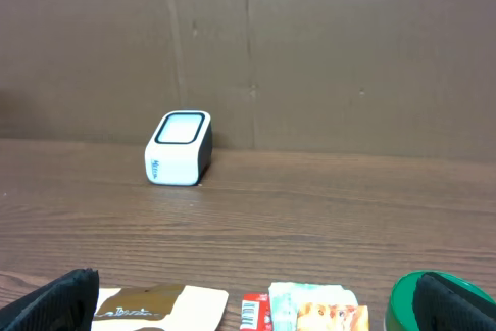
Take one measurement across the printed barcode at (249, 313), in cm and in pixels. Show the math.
True size ≈ 2.5 cm
Endpoints: (248, 328), (250, 301)
Size in the image = sqrt((250 - 248)^2 + (328 - 301)^2) = 27 px
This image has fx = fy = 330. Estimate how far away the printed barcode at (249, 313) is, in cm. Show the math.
Distance = focal length * true size / size in the image = 330 * 2.5 / 27 = 30.6 cm
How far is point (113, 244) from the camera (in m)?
0.41
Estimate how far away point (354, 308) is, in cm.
24.5
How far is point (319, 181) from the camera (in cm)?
52.5
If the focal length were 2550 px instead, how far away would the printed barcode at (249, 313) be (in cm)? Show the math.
Distance = focal length * true size / size in the image = 2550 * 2.5 / 27 = 236.1 cm
